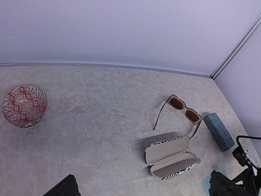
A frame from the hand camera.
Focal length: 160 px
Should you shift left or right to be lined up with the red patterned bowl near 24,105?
left

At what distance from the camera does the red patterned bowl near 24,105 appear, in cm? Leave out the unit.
32.9

